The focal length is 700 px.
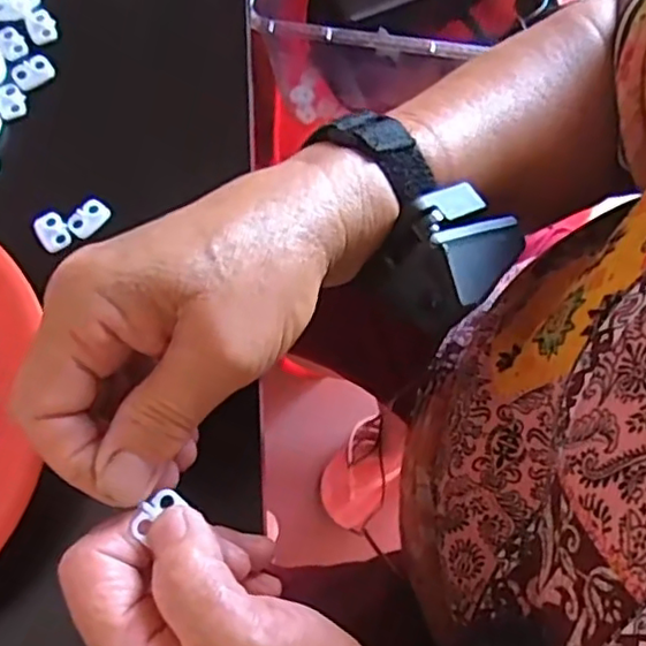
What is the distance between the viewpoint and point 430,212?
254mm

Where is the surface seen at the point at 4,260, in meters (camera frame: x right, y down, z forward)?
(-0.132, -0.025, 0.294)

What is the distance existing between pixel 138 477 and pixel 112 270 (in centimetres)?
6.4

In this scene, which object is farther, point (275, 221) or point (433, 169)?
point (433, 169)

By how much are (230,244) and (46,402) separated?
7.3cm

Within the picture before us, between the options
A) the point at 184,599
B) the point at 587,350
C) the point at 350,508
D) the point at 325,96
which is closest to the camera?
the point at 184,599

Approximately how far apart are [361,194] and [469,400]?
12.1cm

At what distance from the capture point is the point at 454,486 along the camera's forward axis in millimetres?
316

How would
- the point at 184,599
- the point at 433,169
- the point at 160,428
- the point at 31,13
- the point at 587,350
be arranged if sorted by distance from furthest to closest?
the point at 31,13 > the point at 433,169 > the point at 587,350 > the point at 160,428 > the point at 184,599

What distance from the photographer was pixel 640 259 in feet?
0.755

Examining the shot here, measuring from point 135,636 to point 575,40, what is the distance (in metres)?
0.292

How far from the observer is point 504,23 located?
2.388ft

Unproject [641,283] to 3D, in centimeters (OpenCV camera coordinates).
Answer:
(10.2, -1.2, 22.3)

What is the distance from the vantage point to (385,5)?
0.666m

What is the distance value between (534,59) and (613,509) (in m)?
0.193

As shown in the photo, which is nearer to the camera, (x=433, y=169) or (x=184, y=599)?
(x=184, y=599)

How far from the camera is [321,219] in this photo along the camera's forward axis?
0.773 feet

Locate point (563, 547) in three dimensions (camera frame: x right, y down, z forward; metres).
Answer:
(0.085, 0.080, 0.239)

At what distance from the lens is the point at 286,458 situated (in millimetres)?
1063

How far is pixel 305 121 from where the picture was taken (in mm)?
676

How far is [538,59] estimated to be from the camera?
306 millimetres

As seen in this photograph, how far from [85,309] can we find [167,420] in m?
0.041

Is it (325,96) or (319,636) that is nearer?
(319,636)
